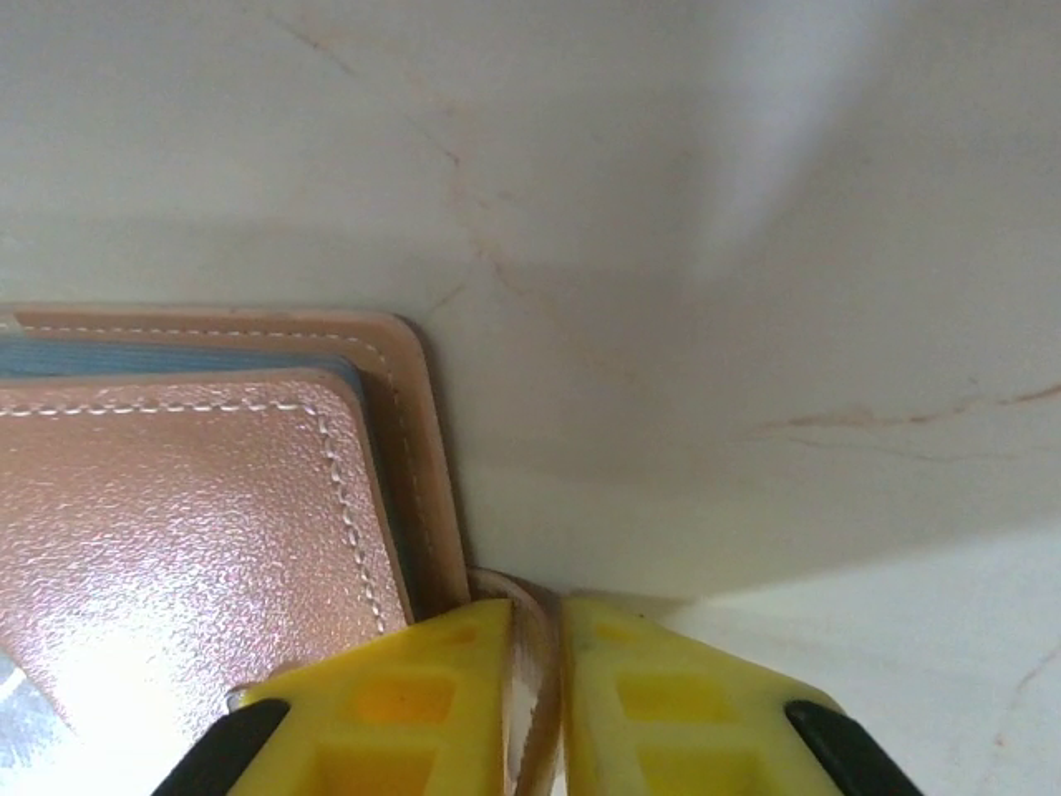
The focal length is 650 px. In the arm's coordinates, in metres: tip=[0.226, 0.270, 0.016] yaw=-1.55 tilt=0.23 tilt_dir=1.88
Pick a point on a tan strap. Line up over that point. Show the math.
Tan strap: pixel (534, 680)
Spot straight below the gripper: (536, 631)
Gap right in the image ≈ 0.001 m
Gap up in the image ≈ -0.003 m
Image right, in the arm's axes = (cos(yaw), sin(yaw)) = (cos(-1.55), sin(-1.55)) = (0.021, -1.000)
Image up, in the arm's axes = (-sin(yaw), cos(yaw)) = (1.000, 0.021)
Move = gap right × image right + gap up × image up = 0.001 × (0.021, -1.000) + (-0.003) × (1.000, 0.021) = (-0.003, -0.001) m
Goal = tip + move = (0.226, 0.270) + (-0.003, -0.001) = (0.223, 0.269) m
Distance to move = √((-0.003)² + (-0.001)²) = 0.003 m
Lined up already (within 0.02 m)? 0.003 < 0.02, so yes
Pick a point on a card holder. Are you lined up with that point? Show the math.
Card holder: pixel (183, 514)
Spot straight below the gripper: (536, 631)
Gap right in the image ≈ -0.040 m
Gap up in the image ≈ 0.025 m
Image right, in the arm's axes = (cos(yaw), sin(yaw)) = (cos(-1.55), sin(-1.55)) = (0.021, -1.000)
Image up, in the arm's axes = (-sin(yaw), cos(yaw)) = (1.000, 0.021)
Move = gap right × image right + gap up × image up = -0.040 × (0.021, -1.000) + 0.025 × (1.000, 0.021) = (0.024, 0.041) m
Goal = tip + move = (0.226, 0.270) + (0.024, 0.041) = (0.250, 0.311) m
Distance to move = √(0.024² + 0.041²) = 0.048 m
Lined up (within 0.02 m)? 0.048 ≥ 0.02, so no
